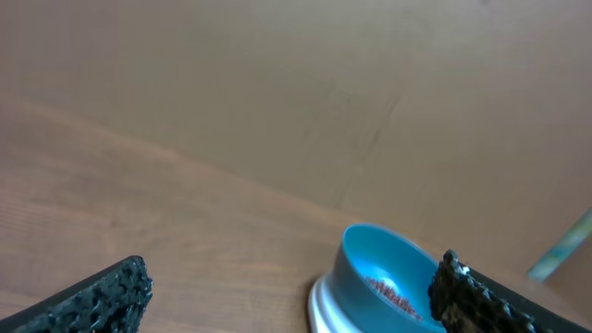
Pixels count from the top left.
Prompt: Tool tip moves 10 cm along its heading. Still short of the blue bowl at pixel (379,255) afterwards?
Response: yes

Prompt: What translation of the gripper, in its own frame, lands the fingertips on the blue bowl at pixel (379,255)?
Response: right: 12.2 cm, down: 24.2 cm, forward: 27.2 cm

